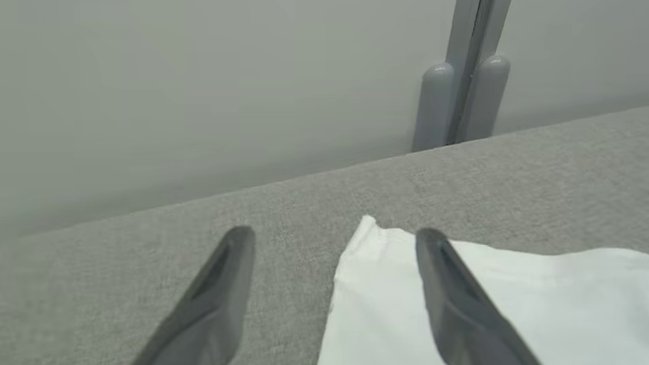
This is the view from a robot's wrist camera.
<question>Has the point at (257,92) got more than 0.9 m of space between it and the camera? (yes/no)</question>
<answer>No</answer>
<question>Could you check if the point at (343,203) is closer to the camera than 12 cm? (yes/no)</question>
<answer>No</answer>
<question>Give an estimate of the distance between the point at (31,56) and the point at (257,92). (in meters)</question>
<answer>~0.206 m</answer>
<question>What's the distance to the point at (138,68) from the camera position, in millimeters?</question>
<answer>~427 mm</answer>
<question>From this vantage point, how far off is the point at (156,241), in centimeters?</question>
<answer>~19.3 cm</answer>
